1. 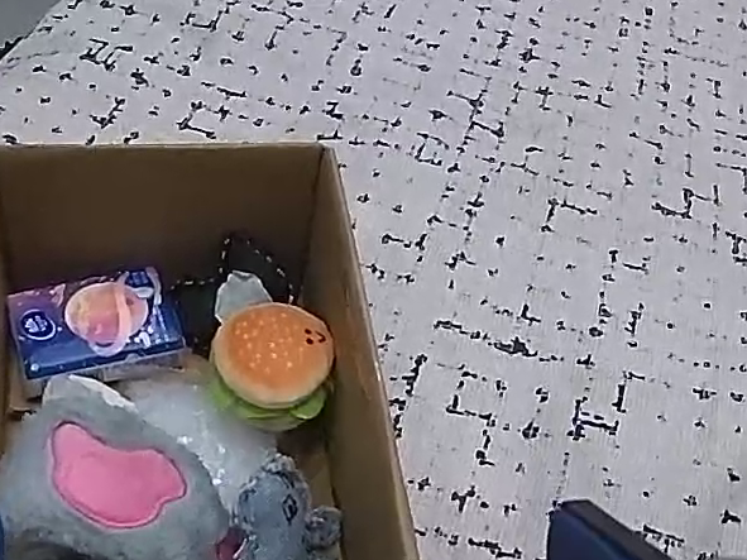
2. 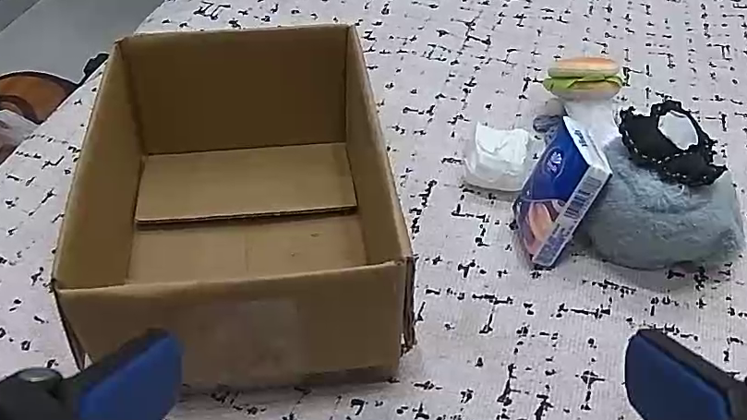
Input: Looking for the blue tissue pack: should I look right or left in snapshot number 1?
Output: Left
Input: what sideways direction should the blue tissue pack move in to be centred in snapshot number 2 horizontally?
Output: Left
